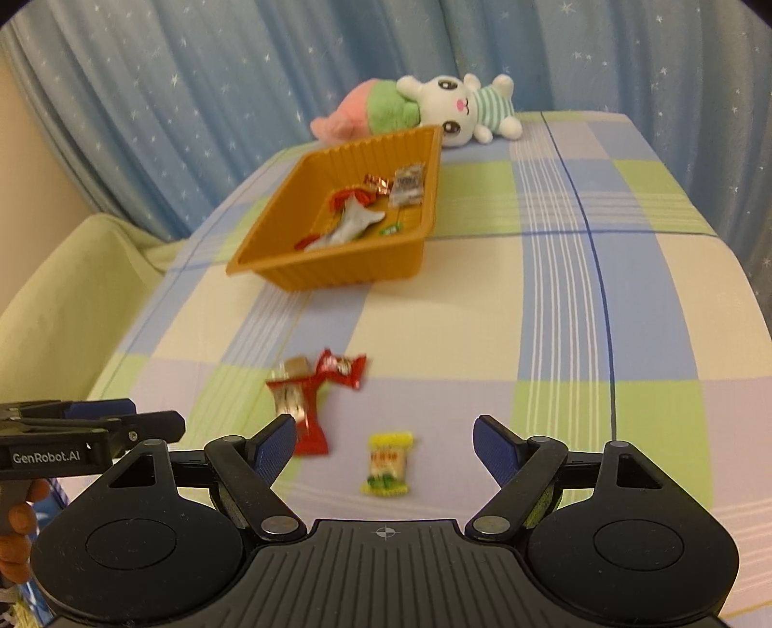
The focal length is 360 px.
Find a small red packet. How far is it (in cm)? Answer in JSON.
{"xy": [344, 370], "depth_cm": 28.6}
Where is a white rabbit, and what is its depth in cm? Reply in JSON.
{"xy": [463, 104], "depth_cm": 45.9}
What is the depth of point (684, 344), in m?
0.211
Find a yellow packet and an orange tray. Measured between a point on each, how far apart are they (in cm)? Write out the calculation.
Yellow packet: at (389, 464), depth ≈ 22.6 cm
Orange tray: at (348, 273), depth ≈ 34.4 cm
Gap across the image ≈ 14.8 cm
Depth gap = 34.4 − 22.6 = 11.8 cm
Total distance = √(gap across the image² + depth gap²) = √(14.8² + 11.8²) = 18.9 cm
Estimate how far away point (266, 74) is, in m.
0.667
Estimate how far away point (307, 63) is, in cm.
64.1
